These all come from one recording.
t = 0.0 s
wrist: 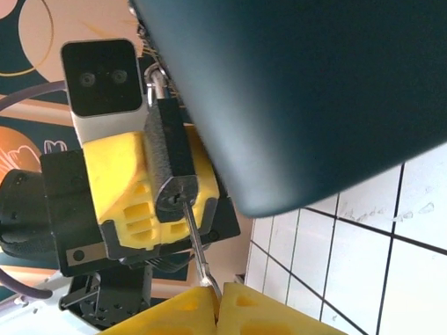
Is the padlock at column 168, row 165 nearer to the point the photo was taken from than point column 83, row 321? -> Yes.
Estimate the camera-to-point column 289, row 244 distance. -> Approx. 52.9 cm.
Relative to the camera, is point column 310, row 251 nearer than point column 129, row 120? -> No.
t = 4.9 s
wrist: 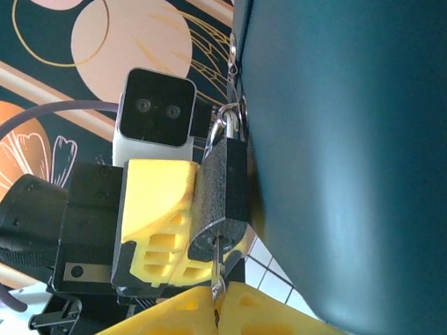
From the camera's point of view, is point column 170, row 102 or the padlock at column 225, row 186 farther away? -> Point column 170, row 102.
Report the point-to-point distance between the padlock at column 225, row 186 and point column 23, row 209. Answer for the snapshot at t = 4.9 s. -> Approx. 19.1 cm.
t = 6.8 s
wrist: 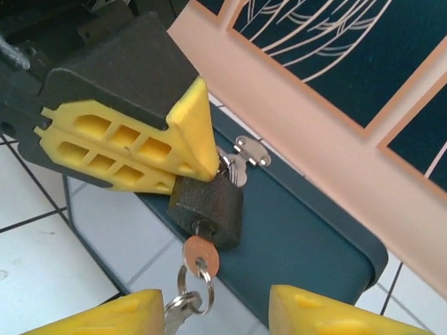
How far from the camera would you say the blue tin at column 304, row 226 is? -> Approx. 16.6 cm.
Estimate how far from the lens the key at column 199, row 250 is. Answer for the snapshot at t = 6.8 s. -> Approx. 13.4 cm.
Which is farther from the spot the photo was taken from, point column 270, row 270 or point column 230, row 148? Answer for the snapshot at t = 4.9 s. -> Point column 270, row 270.
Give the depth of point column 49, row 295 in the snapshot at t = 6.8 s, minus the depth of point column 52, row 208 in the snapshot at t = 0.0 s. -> 7.6 cm.
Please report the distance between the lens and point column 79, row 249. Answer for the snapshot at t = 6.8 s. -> Approx. 29.8 cm.
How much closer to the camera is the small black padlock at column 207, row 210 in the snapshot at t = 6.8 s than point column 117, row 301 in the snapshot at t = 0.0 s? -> 14.6 cm.
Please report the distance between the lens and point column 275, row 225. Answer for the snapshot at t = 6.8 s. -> Approx. 16.2 cm.
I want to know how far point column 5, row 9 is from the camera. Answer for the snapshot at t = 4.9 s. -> Approx. 66.3 cm.
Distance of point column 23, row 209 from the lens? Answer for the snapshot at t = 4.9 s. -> Approx. 22.8 cm.
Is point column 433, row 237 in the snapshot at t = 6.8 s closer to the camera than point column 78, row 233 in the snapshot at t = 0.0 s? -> No.
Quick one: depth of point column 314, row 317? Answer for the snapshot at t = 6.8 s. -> Approx. 7.1 cm.
